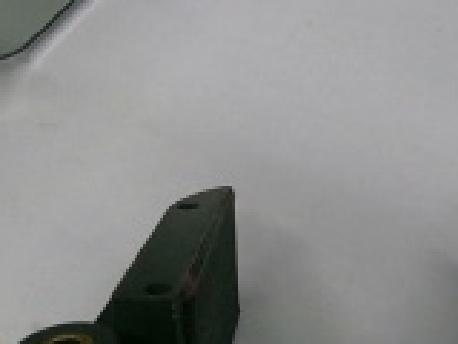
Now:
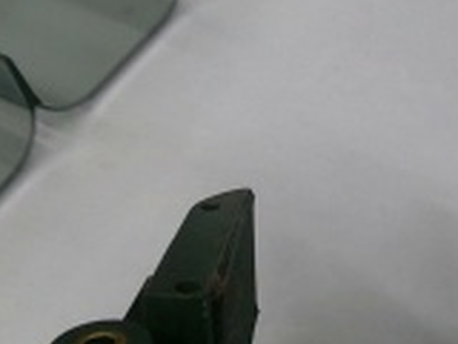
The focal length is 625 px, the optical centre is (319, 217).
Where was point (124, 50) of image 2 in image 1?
out of view
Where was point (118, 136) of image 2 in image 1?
[61, 91]
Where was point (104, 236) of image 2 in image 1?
[46, 206]
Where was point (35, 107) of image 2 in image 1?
out of view
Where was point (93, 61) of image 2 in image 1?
[30, 5]
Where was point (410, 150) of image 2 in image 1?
[393, 116]
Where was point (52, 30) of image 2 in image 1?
out of view
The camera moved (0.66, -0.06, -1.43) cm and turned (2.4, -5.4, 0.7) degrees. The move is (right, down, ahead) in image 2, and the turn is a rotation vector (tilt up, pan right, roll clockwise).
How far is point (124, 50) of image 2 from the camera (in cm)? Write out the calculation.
Same point in image 1: out of view, so can't triangulate
Depth ≈ 16.4 cm
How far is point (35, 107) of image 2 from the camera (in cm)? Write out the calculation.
Same point in image 1: out of view, so can't triangulate
Depth ≈ 15.1 cm
